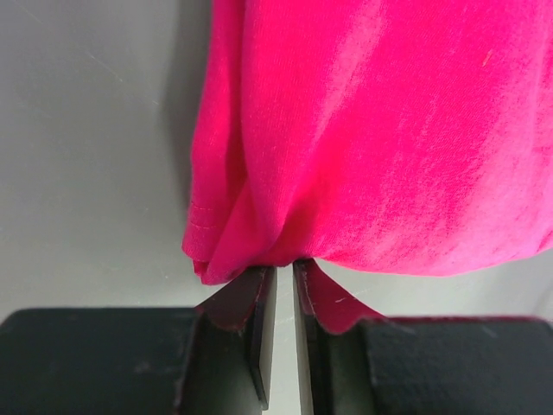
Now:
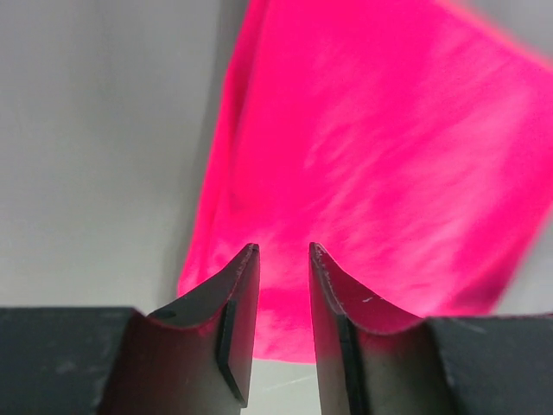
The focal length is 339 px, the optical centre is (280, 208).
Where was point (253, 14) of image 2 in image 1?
out of view
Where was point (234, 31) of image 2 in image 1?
out of view
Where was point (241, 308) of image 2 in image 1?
on the gripper
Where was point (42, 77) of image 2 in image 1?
out of view
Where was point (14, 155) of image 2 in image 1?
out of view
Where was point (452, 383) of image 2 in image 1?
on the gripper
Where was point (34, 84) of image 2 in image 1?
out of view
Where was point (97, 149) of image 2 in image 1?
out of view
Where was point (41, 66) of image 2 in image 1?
out of view
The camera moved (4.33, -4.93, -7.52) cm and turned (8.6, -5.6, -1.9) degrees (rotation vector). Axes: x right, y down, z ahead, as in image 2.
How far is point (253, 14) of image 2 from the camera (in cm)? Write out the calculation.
Match in image 1: out of view, so can't triangulate
Depth ≈ 14.3 cm
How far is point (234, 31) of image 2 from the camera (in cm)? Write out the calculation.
Match in image 1: out of view, so can't triangulate
Depth ≈ 15.1 cm
